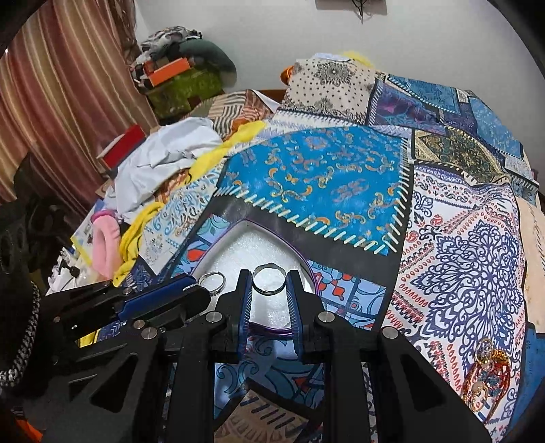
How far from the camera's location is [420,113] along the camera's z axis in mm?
381

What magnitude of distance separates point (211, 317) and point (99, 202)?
2.973 feet

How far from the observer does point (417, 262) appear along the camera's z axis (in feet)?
0.490

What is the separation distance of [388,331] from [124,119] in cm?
184.1

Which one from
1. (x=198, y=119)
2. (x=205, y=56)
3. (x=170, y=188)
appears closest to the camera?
(x=170, y=188)

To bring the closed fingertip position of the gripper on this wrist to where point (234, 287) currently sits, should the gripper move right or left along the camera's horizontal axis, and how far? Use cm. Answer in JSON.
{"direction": "left", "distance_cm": 2.5}

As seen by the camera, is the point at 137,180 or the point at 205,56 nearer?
the point at 137,180

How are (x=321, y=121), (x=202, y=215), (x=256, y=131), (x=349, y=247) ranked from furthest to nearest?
1. (x=256, y=131)
2. (x=321, y=121)
3. (x=202, y=215)
4. (x=349, y=247)

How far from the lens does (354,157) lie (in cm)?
24.4

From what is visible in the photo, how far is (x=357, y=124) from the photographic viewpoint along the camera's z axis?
1.283 feet

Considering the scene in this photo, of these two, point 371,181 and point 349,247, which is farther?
point 371,181

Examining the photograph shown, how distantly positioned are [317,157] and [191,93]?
1.367m

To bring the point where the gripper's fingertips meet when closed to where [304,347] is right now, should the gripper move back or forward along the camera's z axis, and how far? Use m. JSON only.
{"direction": "back", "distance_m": 0.064}

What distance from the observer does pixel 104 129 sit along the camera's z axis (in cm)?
113.2

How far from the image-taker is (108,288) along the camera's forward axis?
117mm

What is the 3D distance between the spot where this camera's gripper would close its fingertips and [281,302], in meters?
0.023

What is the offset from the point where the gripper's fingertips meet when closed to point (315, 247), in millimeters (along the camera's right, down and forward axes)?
(45, -16, 61)

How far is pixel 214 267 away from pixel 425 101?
67.1cm

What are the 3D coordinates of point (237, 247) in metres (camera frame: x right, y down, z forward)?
(-0.025, 0.019, 0.183)

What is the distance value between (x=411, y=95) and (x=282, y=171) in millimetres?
517

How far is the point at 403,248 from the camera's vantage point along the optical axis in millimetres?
167

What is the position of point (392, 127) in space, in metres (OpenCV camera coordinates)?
(0.239, -0.185, 0.312)

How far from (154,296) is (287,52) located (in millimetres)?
1524

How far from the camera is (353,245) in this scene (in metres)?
0.182

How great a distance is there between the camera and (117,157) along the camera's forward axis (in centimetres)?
83.3

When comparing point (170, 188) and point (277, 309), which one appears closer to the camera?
point (277, 309)

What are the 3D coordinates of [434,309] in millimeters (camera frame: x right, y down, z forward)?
(111, 56, 97)
